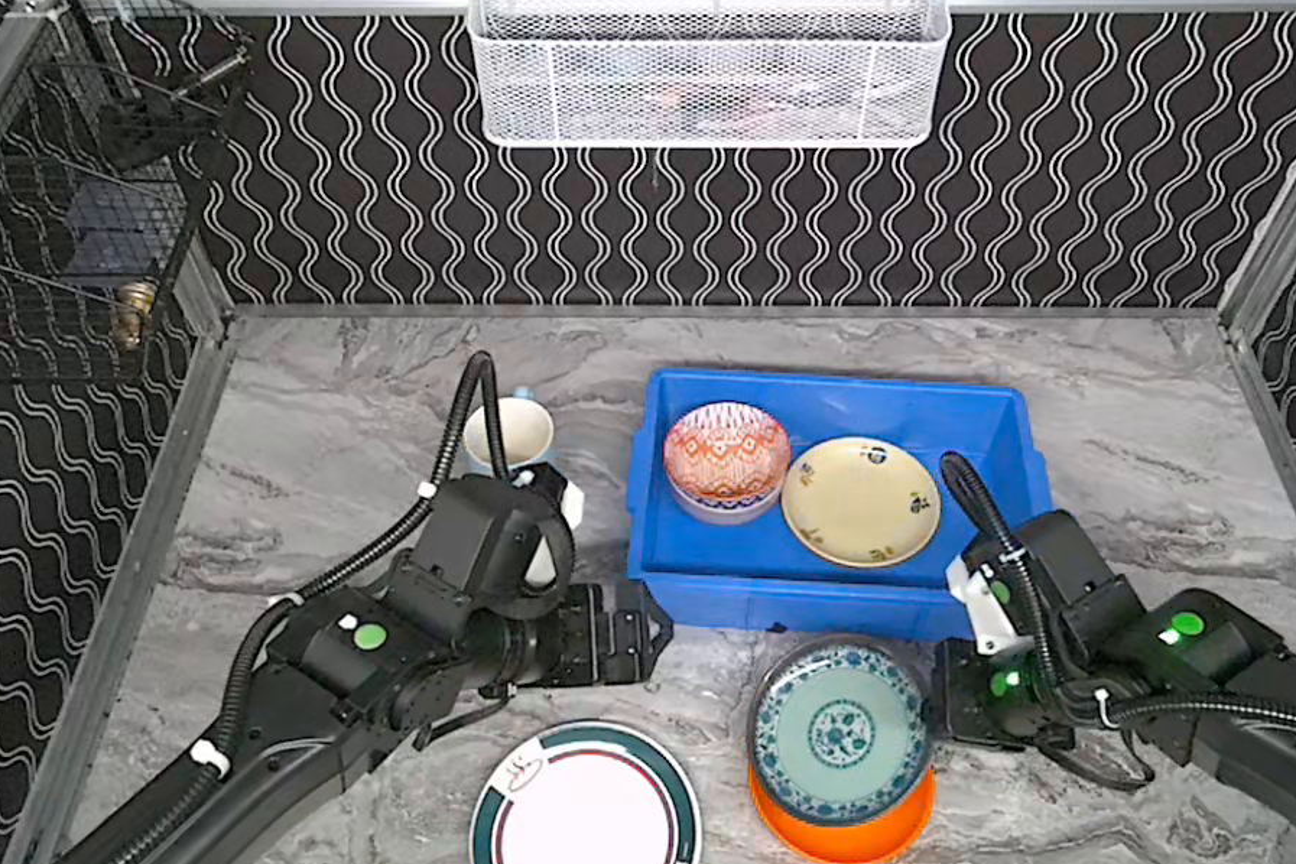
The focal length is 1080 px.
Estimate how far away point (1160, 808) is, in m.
0.879
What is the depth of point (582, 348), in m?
1.197
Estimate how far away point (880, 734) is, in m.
0.821
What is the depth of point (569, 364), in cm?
118.0
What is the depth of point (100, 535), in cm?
103.5
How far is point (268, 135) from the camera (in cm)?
109.4
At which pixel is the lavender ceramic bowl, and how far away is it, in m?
(708, 512), 0.978 m
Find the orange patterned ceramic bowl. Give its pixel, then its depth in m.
(720, 454), 1.046 m
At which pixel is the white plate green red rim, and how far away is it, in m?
(585, 835), 0.850 m
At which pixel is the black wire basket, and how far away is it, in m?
(71, 220), 0.924 m
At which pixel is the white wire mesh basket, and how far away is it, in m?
(753, 39), 0.608 m
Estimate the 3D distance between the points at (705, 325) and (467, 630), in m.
0.687
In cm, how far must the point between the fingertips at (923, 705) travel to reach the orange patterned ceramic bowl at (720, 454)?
33.0
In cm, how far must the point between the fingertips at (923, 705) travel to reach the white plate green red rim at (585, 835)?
28.4
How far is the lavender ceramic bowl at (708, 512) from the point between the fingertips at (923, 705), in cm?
26.4
